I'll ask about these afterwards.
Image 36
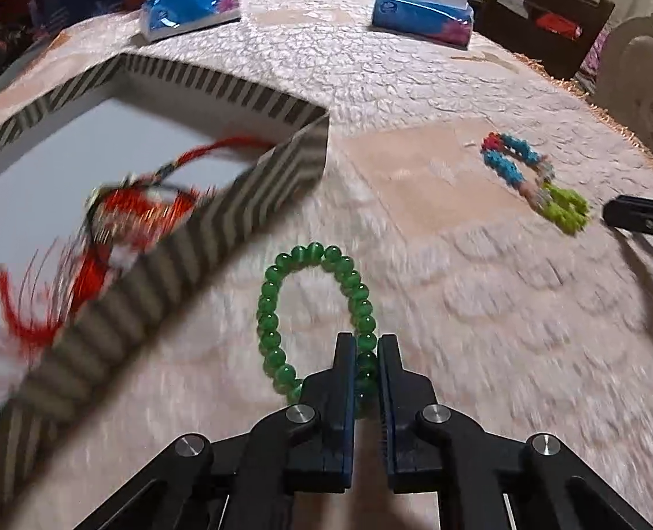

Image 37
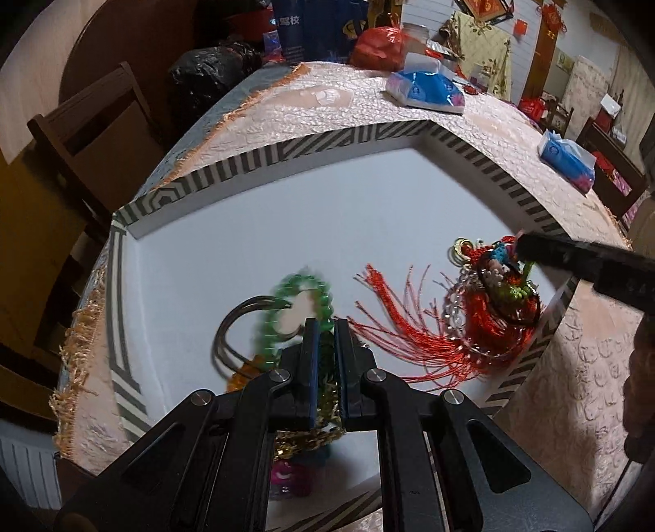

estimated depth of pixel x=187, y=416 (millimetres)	56
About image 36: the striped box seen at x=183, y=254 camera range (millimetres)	123
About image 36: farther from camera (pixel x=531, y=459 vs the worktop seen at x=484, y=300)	worktop seen at x=484, y=300
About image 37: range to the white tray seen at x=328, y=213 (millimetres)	187
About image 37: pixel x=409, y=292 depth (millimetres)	151
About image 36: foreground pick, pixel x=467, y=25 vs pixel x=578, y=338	pixel x=578, y=338
